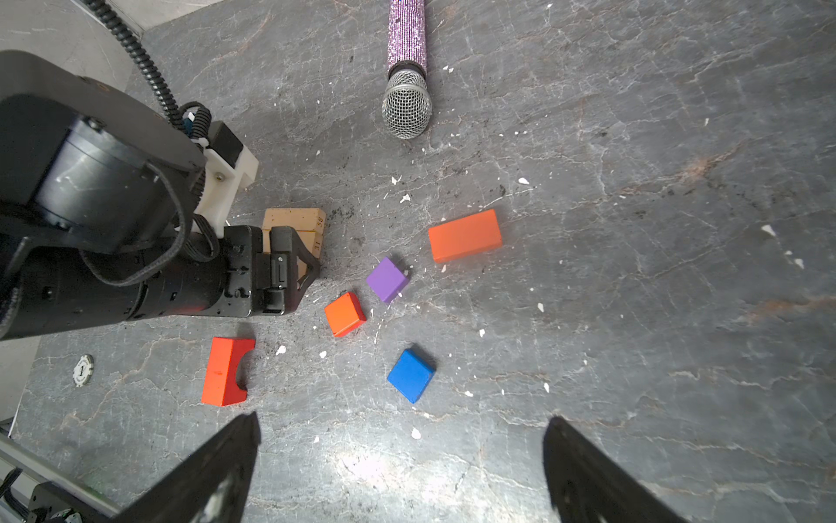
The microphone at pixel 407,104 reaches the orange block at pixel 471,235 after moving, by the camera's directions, 5.5 cm to the right, 11.4 cm down and 1.6 cm back.
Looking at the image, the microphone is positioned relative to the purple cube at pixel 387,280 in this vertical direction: up.
